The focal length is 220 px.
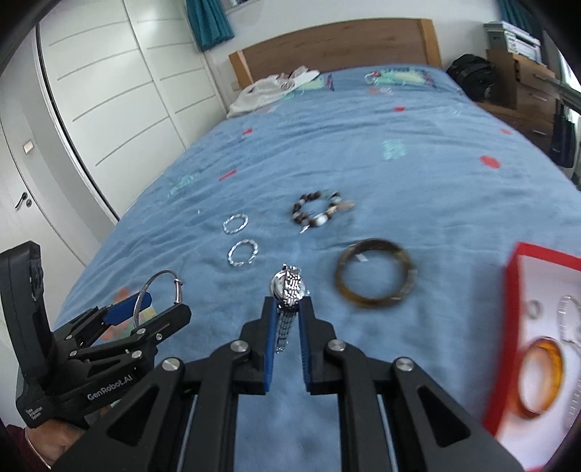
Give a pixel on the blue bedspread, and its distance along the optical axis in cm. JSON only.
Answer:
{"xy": [418, 182], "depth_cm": 27.3}

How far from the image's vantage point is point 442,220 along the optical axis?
0.212 m

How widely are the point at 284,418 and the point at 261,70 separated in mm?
1913

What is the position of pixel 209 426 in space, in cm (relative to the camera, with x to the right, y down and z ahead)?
(-2.0, 4.7, 4.1)

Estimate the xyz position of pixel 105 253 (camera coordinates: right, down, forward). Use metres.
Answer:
(-0.490, 0.026, 0.455)

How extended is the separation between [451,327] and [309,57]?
1.740 metres

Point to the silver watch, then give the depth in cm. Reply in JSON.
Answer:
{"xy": [287, 291], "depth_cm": 12.6}

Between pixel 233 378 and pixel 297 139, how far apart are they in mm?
544

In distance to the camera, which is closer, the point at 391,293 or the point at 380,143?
the point at 391,293

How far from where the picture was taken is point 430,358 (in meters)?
0.126

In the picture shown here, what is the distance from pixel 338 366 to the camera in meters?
0.072

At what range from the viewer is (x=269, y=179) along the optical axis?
15.53 inches

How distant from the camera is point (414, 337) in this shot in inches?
5.64

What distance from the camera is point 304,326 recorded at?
9.4 cm

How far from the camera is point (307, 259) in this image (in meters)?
0.239

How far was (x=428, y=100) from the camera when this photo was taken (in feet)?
1.900

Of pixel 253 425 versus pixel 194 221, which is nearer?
pixel 253 425

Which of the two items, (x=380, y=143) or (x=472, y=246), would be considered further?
(x=380, y=143)

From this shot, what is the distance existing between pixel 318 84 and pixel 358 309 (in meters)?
1.283
